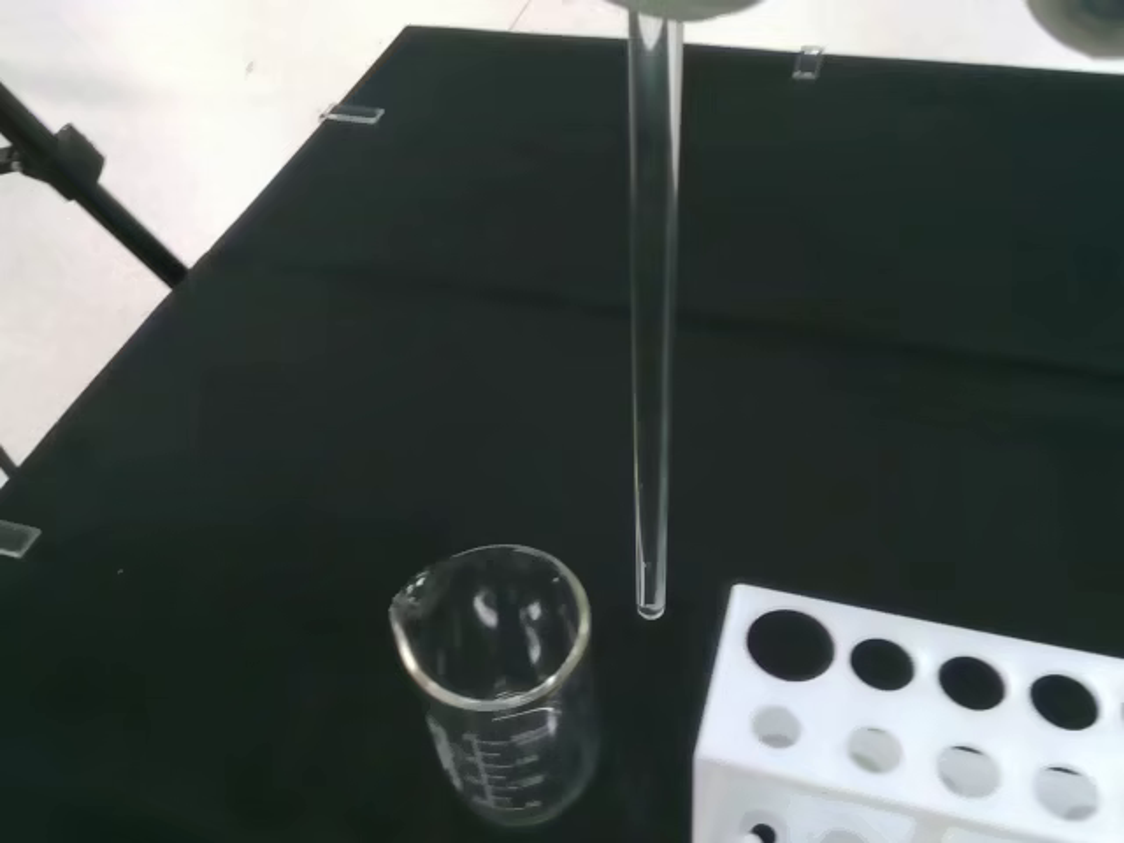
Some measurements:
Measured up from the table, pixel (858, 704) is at 9 cm.
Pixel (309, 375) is 0 cm above the table.
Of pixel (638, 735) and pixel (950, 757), pixel (950, 757) is higher.
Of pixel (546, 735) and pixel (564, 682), pixel (564, 682) is higher.
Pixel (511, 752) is 6 cm above the table.
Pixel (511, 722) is 8 cm above the table.
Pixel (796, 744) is 9 cm above the table.
